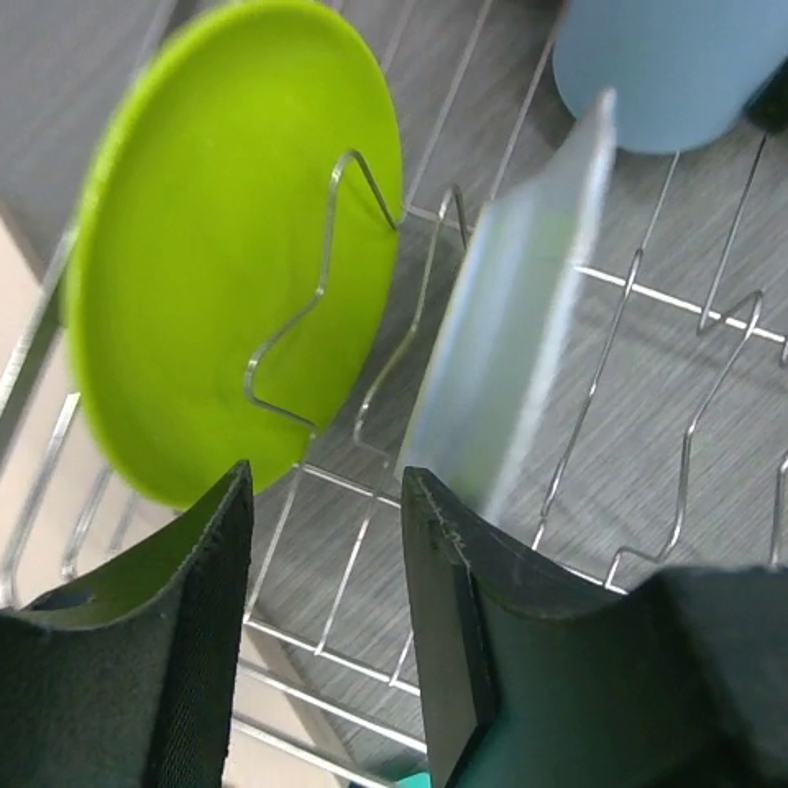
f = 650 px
**Which way does the light blue cup at (683,61) travel if it's shoved inward, toward the photo's middle, right or left?**
left

**Once the photo is flipped left to right, which side of the frame holds the light blue cup at (683,61), left or right?**
left

